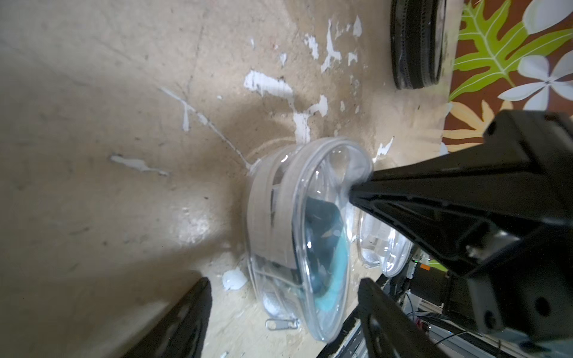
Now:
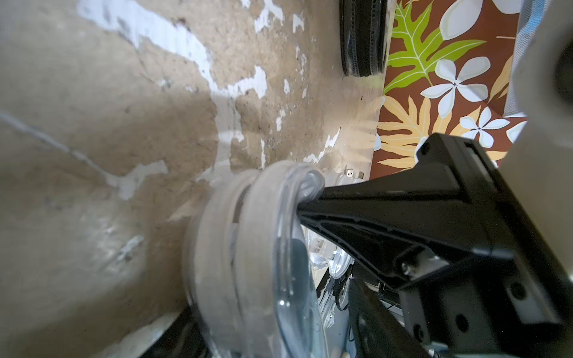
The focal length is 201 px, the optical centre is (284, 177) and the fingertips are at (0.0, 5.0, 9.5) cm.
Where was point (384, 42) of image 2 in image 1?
[436, 54]
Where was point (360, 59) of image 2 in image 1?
[412, 74]
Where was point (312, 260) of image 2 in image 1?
[363, 256]
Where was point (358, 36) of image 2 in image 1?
[408, 53]
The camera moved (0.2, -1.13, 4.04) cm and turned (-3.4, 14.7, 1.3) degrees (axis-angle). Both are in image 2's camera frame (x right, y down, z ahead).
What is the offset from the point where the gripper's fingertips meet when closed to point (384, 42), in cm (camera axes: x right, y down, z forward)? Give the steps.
Match in image 1: (436, 54)
Lens distortion: small
Corrected for the turn = (436, 54) rotated by (3.4, -14.7, -1.3) degrees = (368, 53)
Disparity in x = 368 - 384 = -16 px
Pixels from centre = 368 - 284 = 84 px
Depth = (focal length * move right - pixels from centre * move ahead) / disparity = (201 * 0.2 - 84 * 4.04) / (-16) = (40.2 - 339.36) / (-16) = -299.16 / (-16) = 18.7 cm
Right of the camera: about 9.3 cm
Down from the camera: about -11.8 cm
Offset = (right, down, depth) - fingertips = (9.3, -11.8, 18.7) - (0.0, 5.0, 9.5) = (9.3, -16.8, 9.2) cm
Between the fingers? no
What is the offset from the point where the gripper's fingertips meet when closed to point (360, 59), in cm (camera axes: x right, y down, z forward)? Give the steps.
Match in image 1: (412, 74)
Lens distortion: small
Corrected for the turn = (412, 74) rotated by (3.4, -14.7, -1.3) degrees = (349, 69)
Disparity in x = 349 - 360 = -11 px
Pixels from centre = 349 - 284 = 65 px
Depth = (focal length * move right - pixels from centre * move ahead) / disparity = (201 * 0.2 - 65 * 4.04) / (-11) = (40.2 - 262.6) / (-11) = -222.4 / (-11) = 20.2 cm
Right of the camera: about 7.7 cm
Down from the camera: about -11.0 cm
Offset = (right, down, depth) - fingertips = (7.7, -11.0, 20.2) - (0.0, 5.0, 9.5) = (7.7, -16.0, 10.7) cm
Between the fingers? no
